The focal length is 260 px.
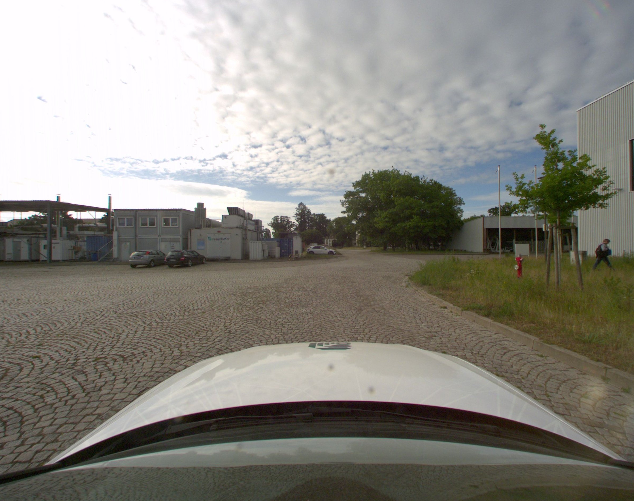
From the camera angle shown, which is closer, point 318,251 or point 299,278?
point 299,278

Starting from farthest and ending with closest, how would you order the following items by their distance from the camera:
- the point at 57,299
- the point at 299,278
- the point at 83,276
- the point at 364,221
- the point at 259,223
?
the point at 364,221 → the point at 259,223 → the point at 83,276 → the point at 299,278 → the point at 57,299

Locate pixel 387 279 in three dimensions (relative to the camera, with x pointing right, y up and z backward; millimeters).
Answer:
(3523, -1414, -12561)

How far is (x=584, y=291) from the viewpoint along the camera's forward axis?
6771mm

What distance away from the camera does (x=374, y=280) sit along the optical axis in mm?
12084

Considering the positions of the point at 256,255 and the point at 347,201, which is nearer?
the point at 256,255

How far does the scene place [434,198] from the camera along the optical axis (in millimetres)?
42344

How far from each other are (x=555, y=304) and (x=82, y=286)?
1540 centimetres

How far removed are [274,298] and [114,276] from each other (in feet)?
42.2

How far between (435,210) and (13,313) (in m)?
42.6

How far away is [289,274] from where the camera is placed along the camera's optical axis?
14.4 metres

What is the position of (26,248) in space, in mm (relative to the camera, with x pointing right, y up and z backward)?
(-34405, 224, -31950)

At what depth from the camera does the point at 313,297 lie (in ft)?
26.4

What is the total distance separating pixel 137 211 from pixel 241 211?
35.8ft

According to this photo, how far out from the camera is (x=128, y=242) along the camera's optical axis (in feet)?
95.9

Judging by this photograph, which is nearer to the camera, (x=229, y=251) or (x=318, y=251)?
(x=229, y=251)

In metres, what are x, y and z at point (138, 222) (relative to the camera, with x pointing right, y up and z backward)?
(-19.63, 3.08, -29.15)

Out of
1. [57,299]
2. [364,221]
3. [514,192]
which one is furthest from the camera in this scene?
[364,221]

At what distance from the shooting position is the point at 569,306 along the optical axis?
5.43 m

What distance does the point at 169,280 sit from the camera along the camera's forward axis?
12061 mm

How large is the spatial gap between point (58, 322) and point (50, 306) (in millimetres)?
2215

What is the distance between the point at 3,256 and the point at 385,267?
149 feet

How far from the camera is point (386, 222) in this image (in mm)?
44629
